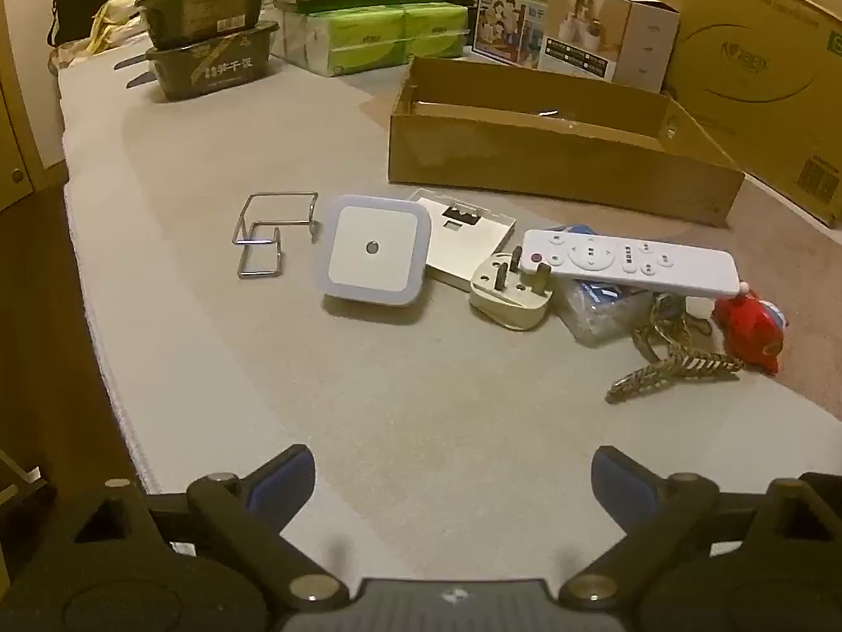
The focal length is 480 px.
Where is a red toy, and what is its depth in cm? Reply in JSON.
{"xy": [751, 324], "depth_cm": 27.8}
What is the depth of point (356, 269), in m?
0.28
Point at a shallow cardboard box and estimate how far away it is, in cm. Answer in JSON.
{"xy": [468, 122], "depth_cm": 35.5}
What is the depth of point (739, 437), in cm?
25.0
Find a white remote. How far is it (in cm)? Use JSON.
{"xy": [656, 266], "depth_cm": 28.0}
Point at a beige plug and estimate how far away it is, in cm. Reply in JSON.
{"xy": [514, 298], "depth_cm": 29.0}
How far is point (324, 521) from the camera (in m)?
0.20
